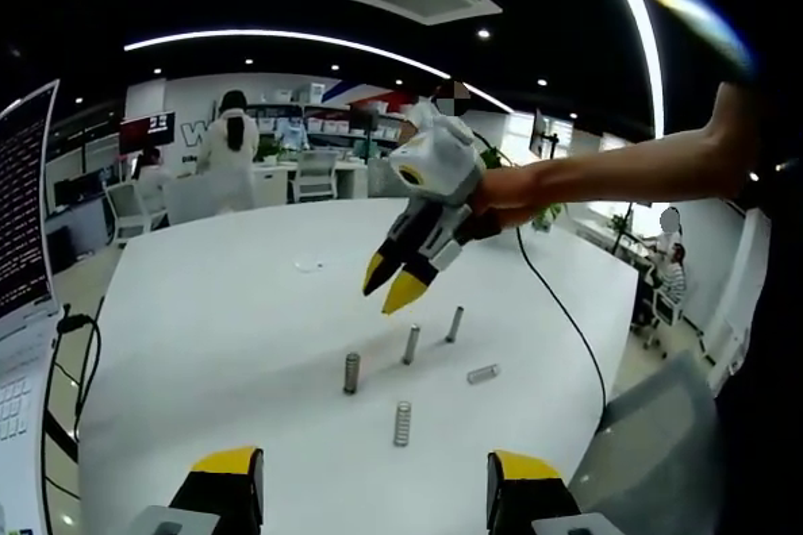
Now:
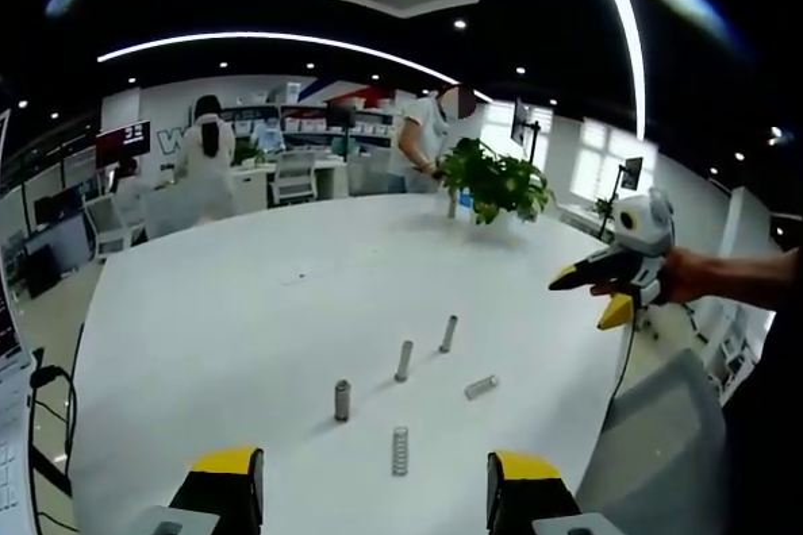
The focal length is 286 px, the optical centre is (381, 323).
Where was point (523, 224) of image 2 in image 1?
[536, 234]
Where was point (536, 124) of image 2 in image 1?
[554, 137]
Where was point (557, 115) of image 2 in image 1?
[577, 129]
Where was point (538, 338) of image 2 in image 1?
[542, 336]
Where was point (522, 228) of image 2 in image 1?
[534, 237]
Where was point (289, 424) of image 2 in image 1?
[299, 394]
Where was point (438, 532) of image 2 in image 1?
[433, 504]
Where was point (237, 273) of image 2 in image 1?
[257, 259]
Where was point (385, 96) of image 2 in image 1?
[408, 102]
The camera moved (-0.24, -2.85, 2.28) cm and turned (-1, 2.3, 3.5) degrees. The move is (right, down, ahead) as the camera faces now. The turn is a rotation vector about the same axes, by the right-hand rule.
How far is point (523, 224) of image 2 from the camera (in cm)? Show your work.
In image 1: (536, 234)
Lens distortion: too large to triangulate
Depth by eye ≈ 122.4 cm
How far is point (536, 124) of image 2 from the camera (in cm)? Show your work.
In image 1: (554, 137)
Lens distortion: too large to triangulate
Depth by eye ≈ 158.3 cm
